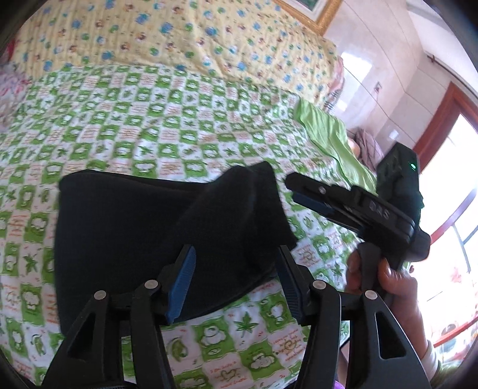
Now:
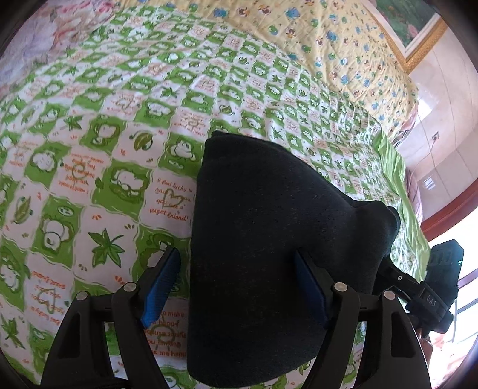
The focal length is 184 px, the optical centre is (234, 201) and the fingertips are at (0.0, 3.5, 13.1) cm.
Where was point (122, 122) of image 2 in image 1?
[34, 187]
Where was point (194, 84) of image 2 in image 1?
[80, 136]
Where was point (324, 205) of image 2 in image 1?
[131, 205]
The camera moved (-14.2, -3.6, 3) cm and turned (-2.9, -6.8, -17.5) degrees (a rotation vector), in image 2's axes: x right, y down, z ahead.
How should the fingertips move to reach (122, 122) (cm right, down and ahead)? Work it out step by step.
In image 1: (34, 187)
Lens distortion: too large to triangulate
Depth by eye ≈ 13.9 cm
Right of the camera ≈ -10.6 cm
Down from the camera ≈ -7.4 cm
From the fingertips = (right, down, depth) − fingertips = (-10.6, -7.4, 13.9) − (0.0, 3.5, 13.1) = (-10.6, -10.9, 0.8) cm
Is that point where the fingertips would close? no
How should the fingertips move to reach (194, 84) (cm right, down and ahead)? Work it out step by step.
In image 1: (80, 136)
Lens distortion: too large to triangulate
Depth by eye ≈ 21.4 cm
Right of the camera ≈ -5.6 cm
Down from the camera ≈ -16.3 cm
From the fingertips = (right, down, depth) − fingertips = (-5.6, -16.3, 21.4) − (0.0, 3.5, 13.1) = (-5.6, -19.8, 8.3) cm
Is that point where the fingertips would close? no
